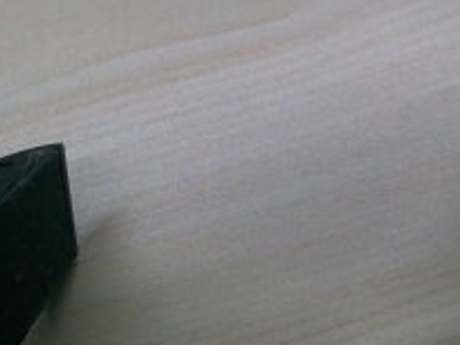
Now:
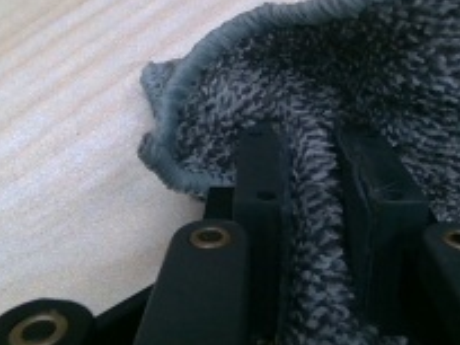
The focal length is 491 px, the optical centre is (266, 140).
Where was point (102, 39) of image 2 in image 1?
out of view
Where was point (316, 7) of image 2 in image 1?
out of view
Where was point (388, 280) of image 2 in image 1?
out of view
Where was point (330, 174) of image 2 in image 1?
out of view
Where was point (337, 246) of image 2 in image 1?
out of view
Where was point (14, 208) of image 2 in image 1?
out of view
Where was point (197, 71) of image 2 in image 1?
out of view
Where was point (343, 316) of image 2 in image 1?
out of view
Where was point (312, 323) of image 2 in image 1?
out of view
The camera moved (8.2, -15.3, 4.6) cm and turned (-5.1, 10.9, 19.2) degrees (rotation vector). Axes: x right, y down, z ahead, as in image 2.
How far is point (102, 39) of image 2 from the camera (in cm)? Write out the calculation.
Same point in image 1: out of view, so can't triangulate
Depth by eye ≈ 13.0 cm
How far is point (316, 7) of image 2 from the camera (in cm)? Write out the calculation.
Same point in image 1: out of view, so can't triangulate
Depth by eye ≈ 8.7 cm
